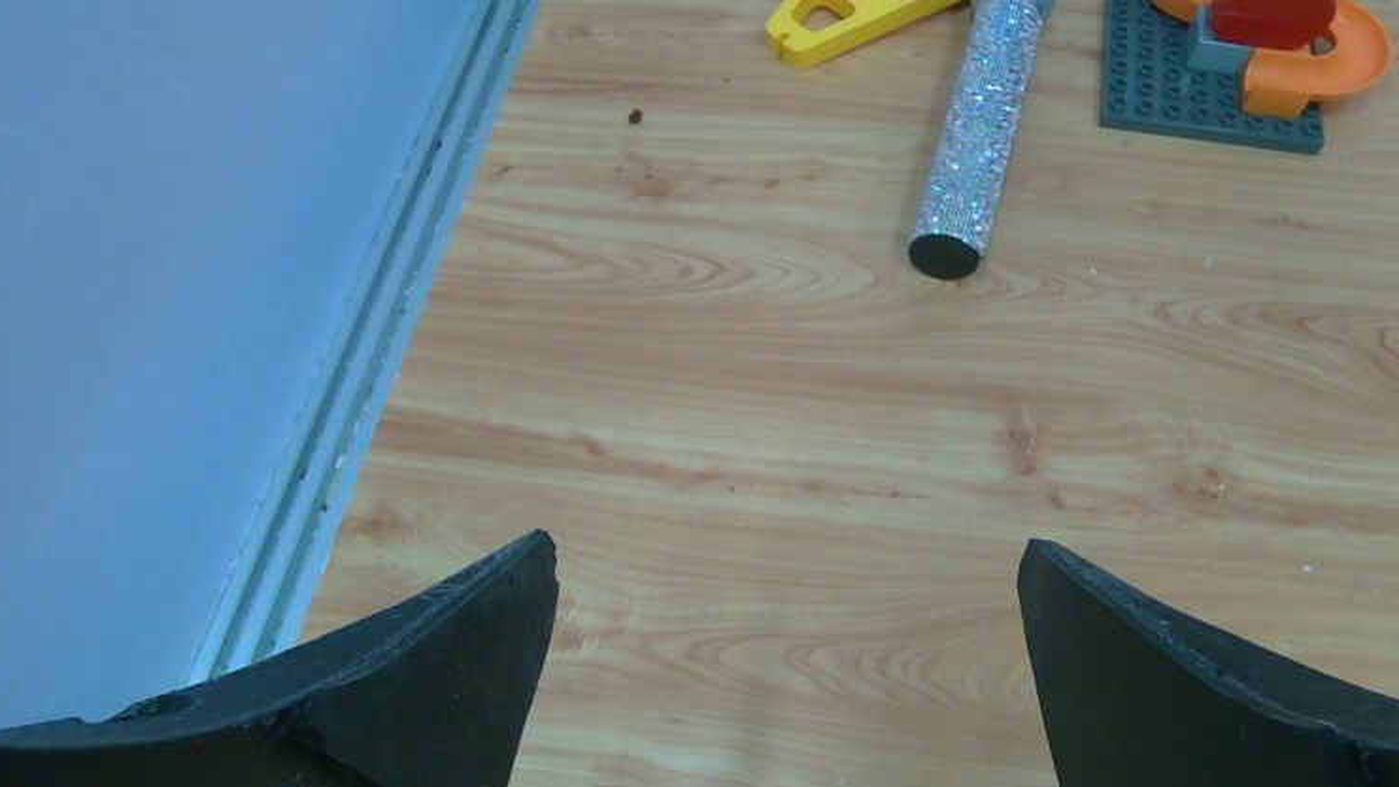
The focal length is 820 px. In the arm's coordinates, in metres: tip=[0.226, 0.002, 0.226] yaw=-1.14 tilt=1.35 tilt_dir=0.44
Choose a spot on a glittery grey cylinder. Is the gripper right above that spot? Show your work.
Glittery grey cylinder: at (948, 246)
Where the gripper would land: (804, 733)
Gap right in the picture ≈ 0.072 m
Gap up in the picture ≈ 0.236 m
Picture right, in the arm's axes = (cos(yaw), sin(yaw)) = (cos(-1.14), sin(-1.14)) = (0.418, -0.909)
Picture up, in the arm's axes = (-sin(yaw), cos(yaw)) = (0.909, 0.418)
Move = gap right × picture right + gap up × picture up = 0.072 × (0.418, -0.909) + 0.236 × (0.909, 0.418) = (0.245, 0.033) m
Goal = tip + move = (0.226, 0.002) + (0.245, 0.033) = (0.471, 0.035) m
Length of the move = √(0.245² + 0.033²) = 0.247 m
Lined up (within 0.02 m)? 0.247 ≥ 0.02, so no
